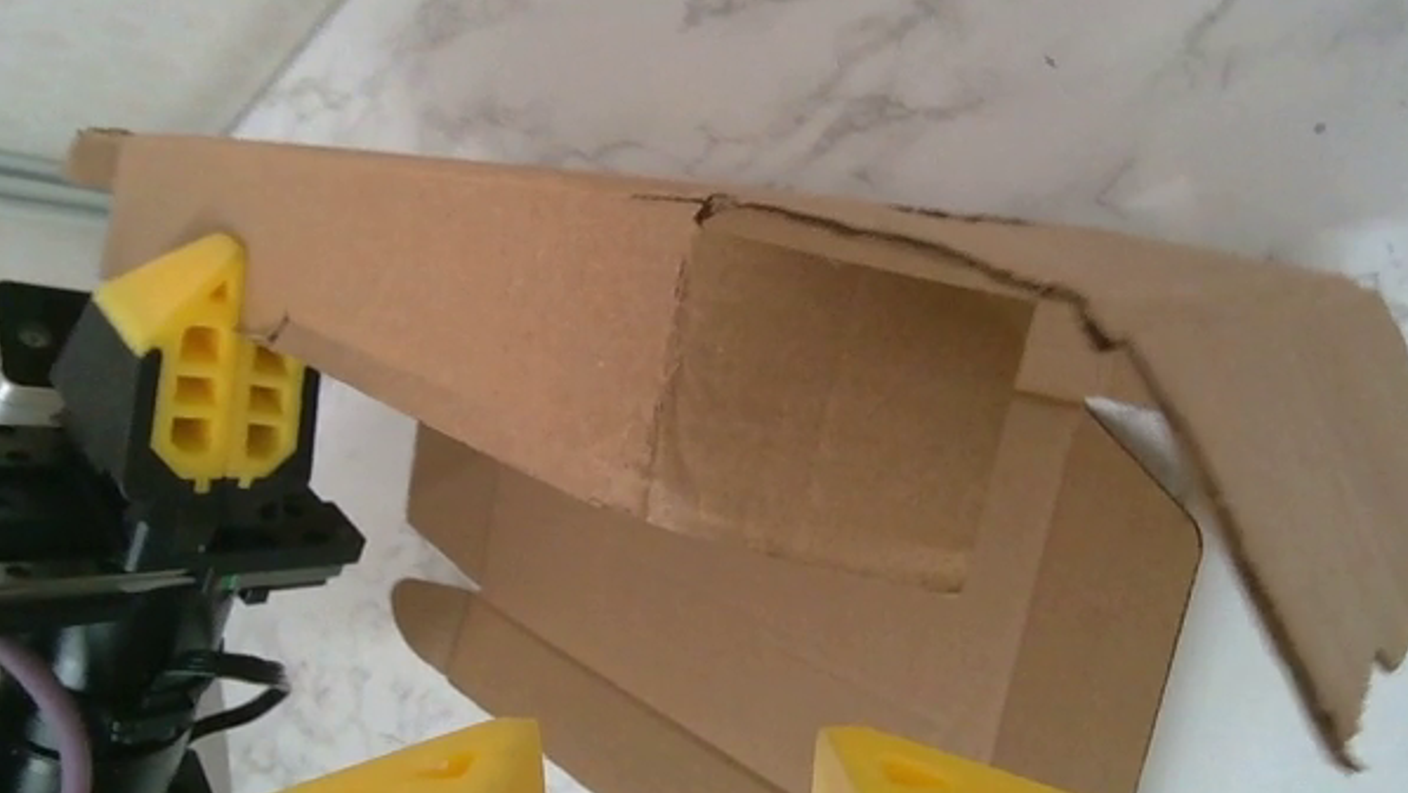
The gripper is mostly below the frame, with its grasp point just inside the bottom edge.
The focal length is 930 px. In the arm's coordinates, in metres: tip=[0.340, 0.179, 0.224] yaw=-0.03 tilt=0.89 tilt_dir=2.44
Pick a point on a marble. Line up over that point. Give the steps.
Marble: pixel (1137, 34)
Going straight down, the gripper lands at: (1233, 590)
Gap right in the picture ≈ -0.016 m
Gap up in the picture ≈ 0.155 m
Picture right, in the arm's axes = (cos(yaw), sin(yaw)) = (cos(-0.03), sin(-0.03)) = (1.000, -0.030)
Picture up, in the arm's axes = (-sin(yaw), cos(yaw)) = (0.030, 1.000)
Move = gap right × picture right + gap up × picture up = -0.016 × (1.000, -0.030) + 0.155 × (0.030, 1.000) = (-0.011, 0.155) m
New position = tip + move = (0.340, 0.179) + (-0.011, 0.155) = (0.329, 0.334) m
Distance to move = √((-0.011)² + 0.155²) = 0.155 m
Lined up before moving (within 0.02 m)? 0.155 ≥ 0.02, so no
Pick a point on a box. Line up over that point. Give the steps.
Box: pixel (772, 473)
Going straight down, the gripper lands at: (1233, 590)
Gap right in the picture ≈ -0.017 m
Gap up in the picture ≈ 0.031 m
Picture right, in the arm's axes = (cos(yaw), sin(yaw)) = (cos(-0.03), sin(-0.03)) = (1.000, -0.030)
Picture up, in the arm's axes = (-sin(yaw), cos(yaw)) = (0.030, 1.000)
Move = gap right × picture right + gap up × picture up = -0.017 × (1.000, -0.030) + 0.031 × (0.030, 1.000) = (-0.016, 0.032) m
New position = tip + move = (0.340, 0.179) + (-0.016, 0.032) = (0.324, 0.211) m
Distance to move = √((-0.016)² + 0.032²) = 0.036 m
Lined up before moving (within 0.02 m)? 0.036 ≥ 0.02, so no
